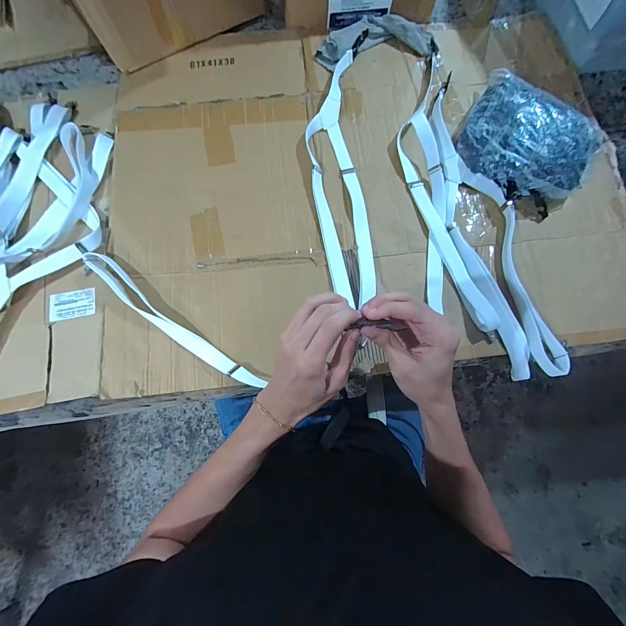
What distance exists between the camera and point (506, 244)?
1.765 feet

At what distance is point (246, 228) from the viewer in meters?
0.55

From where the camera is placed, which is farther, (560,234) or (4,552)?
(4,552)

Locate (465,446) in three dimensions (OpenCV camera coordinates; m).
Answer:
(0.166, 0.146, 0.320)

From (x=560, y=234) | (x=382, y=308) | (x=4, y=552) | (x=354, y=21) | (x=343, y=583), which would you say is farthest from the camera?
(x=4, y=552)

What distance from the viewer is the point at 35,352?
0.49 meters

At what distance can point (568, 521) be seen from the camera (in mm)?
1164

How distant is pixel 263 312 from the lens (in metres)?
0.52

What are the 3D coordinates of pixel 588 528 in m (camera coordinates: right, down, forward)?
(1.092, 0.855, 1.165)

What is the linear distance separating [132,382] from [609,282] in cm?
85.2

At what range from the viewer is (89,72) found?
665 millimetres

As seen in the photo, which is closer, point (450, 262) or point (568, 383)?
point (450, 262)

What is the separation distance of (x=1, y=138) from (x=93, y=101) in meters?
0.19

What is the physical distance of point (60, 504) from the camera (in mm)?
1118

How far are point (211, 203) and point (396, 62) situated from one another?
506mm

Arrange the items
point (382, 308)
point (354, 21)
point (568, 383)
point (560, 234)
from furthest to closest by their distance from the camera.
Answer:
point (568, 383) > point (354, 21) > point (560, 234) > point (382, 308)

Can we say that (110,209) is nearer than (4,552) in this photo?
Yes

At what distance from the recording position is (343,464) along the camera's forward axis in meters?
0.45

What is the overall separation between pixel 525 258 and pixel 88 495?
1.60m

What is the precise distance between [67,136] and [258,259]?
1.516 ft

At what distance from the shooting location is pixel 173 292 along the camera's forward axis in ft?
1.71

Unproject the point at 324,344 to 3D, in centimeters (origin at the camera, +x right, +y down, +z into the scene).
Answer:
(1.0, 2.8, 25.9)

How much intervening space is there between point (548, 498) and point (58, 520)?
1917 mm
